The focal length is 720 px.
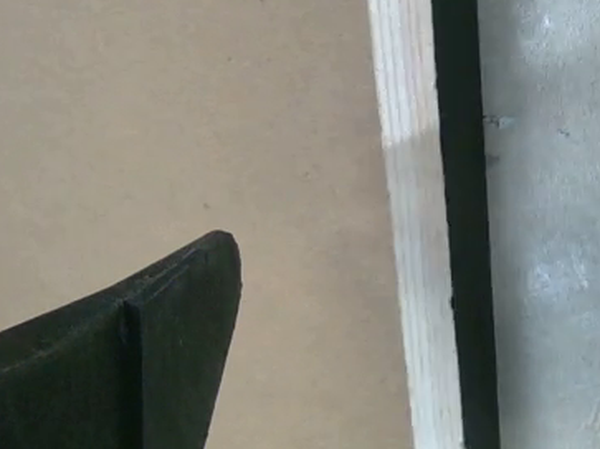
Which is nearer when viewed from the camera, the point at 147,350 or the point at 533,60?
the point at 147,350

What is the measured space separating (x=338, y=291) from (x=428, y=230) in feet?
0.166

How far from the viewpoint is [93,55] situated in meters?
0.227

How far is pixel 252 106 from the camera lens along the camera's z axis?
0.646 ft

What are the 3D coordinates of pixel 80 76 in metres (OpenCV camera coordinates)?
(-0.065, -0.045, 0.234)

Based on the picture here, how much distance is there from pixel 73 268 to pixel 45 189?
0.030m

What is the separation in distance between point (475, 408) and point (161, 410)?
0.089m

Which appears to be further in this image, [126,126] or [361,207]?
[126,126]

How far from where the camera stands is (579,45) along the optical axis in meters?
0.136

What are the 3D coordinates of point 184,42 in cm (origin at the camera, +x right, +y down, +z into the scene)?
(-3.0, -5.0, 20.2)

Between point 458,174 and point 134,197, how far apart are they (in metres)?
0.121

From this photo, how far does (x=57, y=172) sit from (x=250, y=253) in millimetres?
82

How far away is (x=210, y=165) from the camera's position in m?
0.215

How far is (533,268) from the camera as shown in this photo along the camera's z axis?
0.163 m

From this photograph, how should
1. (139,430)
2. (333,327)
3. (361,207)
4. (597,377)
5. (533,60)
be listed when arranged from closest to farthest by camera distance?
(139,430) → (533,60) → (597,377) → (361,207) → (333,327)

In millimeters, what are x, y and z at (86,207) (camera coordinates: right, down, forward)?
(-68, -6, 258)

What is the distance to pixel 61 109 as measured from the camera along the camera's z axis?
0.246m

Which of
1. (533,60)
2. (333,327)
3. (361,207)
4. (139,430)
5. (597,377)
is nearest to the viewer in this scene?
(139,430)

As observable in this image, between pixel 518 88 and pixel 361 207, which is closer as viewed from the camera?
pixel 518 88

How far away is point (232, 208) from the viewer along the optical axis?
0.217 meters

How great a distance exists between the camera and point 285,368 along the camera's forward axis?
23.1cm

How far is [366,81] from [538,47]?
45 mm

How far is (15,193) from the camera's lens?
0.281 metres
